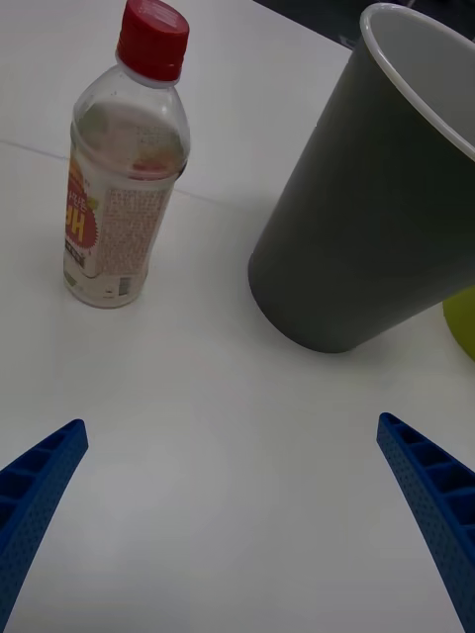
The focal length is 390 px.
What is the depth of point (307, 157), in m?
0.30
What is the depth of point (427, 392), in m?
0.43
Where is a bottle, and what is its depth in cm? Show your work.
Position in the image: (120, 164)
Edge pixels: (70, 150), (188, 157)
Size in the image = sqrt((188 - 70)^2 + (157 - 150)^2) = 118 px
Real size ≈ 6.7 cm
Depth = focal length * real size / size in the image = 390 * 6.7 / 118 = 22.1 cm
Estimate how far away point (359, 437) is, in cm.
36.3
